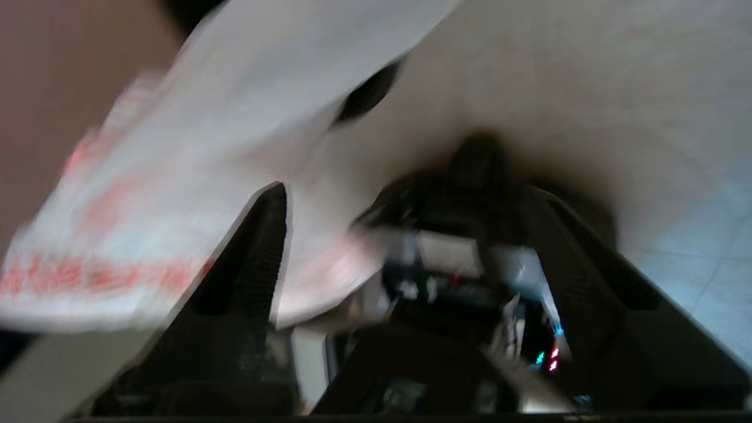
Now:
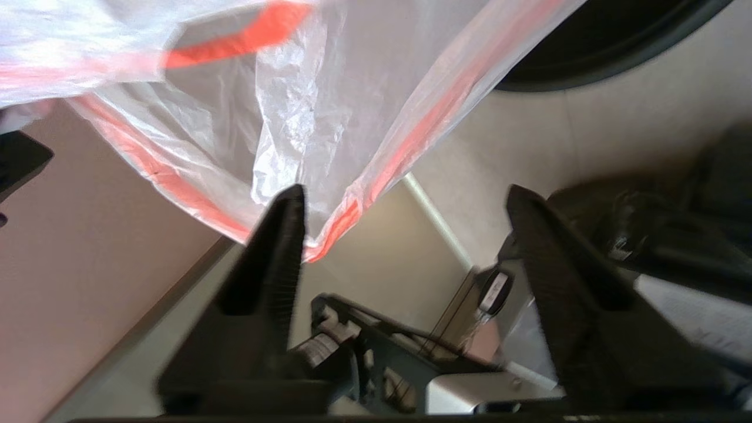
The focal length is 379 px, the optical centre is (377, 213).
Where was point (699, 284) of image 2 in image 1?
[452, 234]
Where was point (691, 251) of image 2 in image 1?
[449, 216]
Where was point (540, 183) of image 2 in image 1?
[379, 183]
